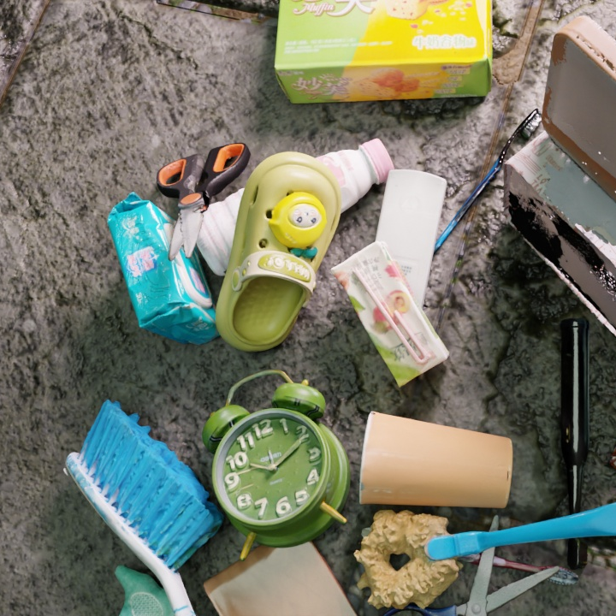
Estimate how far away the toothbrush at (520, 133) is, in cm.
75.5
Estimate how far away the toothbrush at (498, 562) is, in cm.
66.6
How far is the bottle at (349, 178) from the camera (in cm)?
74.8
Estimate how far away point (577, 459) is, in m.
0.664
